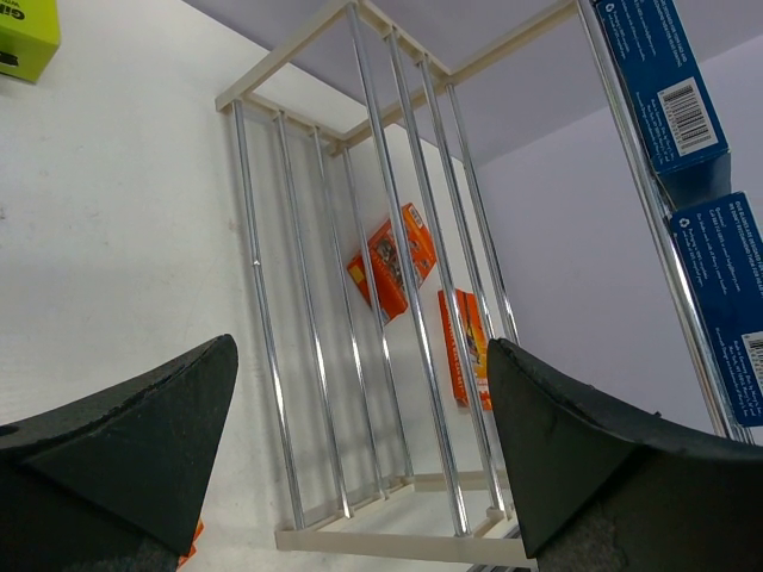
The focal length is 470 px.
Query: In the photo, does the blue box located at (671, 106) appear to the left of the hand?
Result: No.
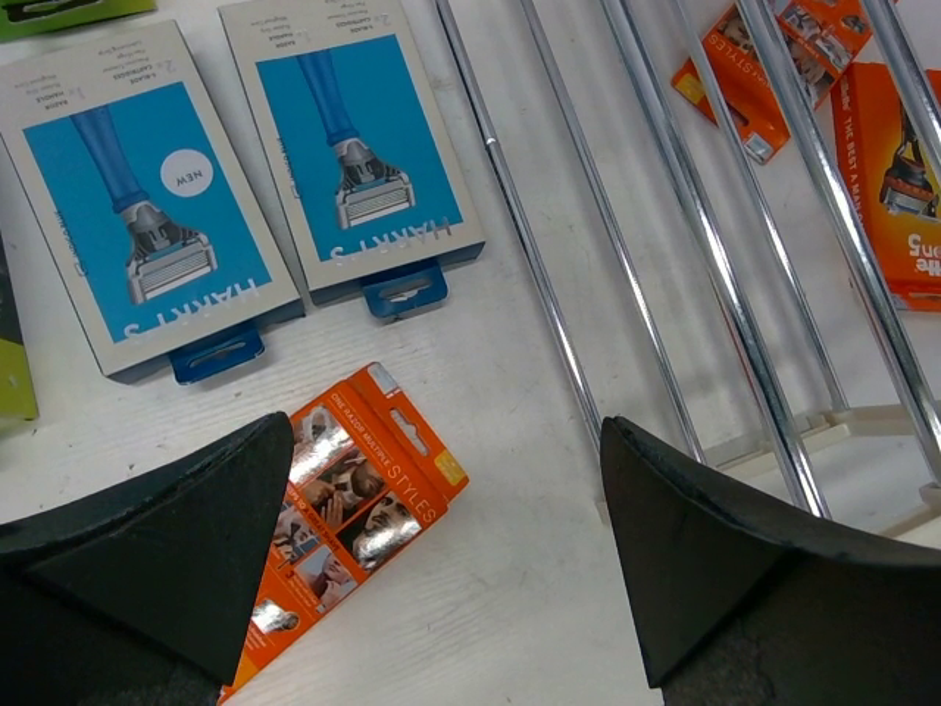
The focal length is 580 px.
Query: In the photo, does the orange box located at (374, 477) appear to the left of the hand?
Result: Yes.
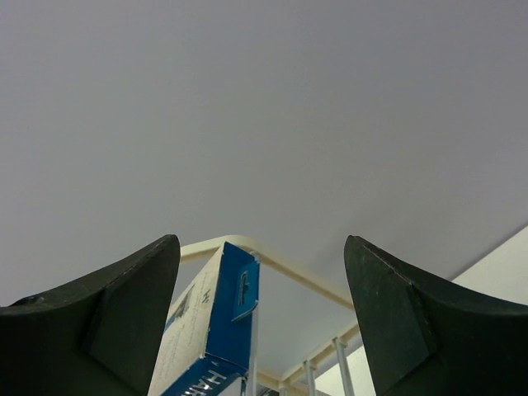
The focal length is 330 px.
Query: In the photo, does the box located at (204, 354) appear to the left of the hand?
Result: Yes.
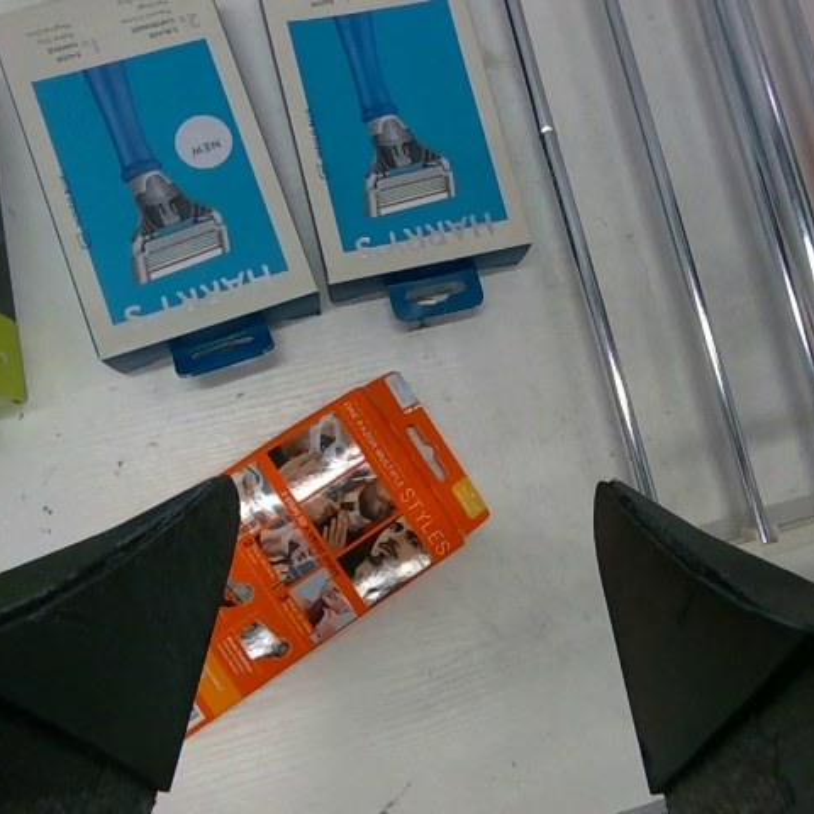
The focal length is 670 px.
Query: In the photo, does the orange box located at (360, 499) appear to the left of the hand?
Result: Yes.
